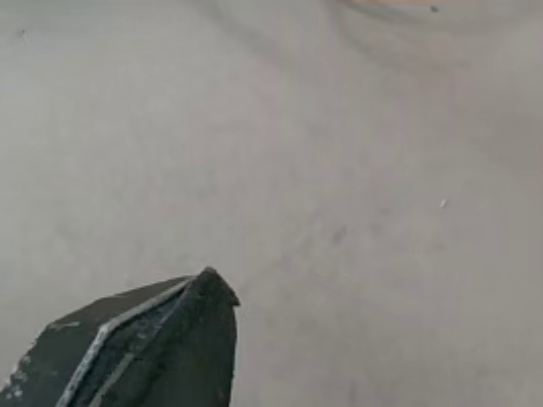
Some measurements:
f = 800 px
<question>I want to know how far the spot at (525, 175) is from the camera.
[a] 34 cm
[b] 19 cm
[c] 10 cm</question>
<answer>[b]</answer>
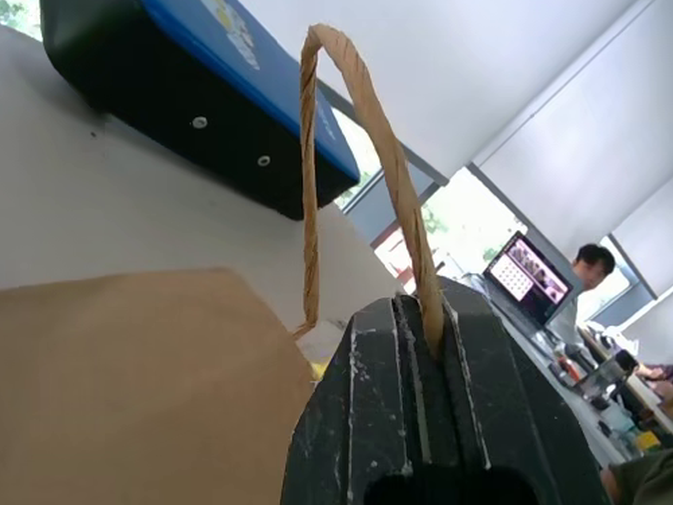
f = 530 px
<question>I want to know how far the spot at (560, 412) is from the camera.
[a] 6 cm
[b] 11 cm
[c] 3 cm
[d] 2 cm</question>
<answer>[a]</answer>
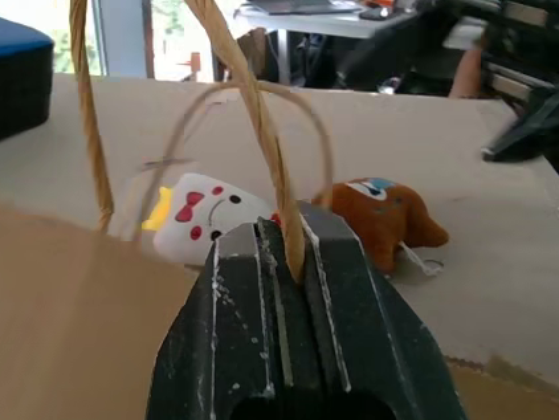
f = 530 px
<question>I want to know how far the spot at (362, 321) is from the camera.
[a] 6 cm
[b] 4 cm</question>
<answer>[a]</answer>
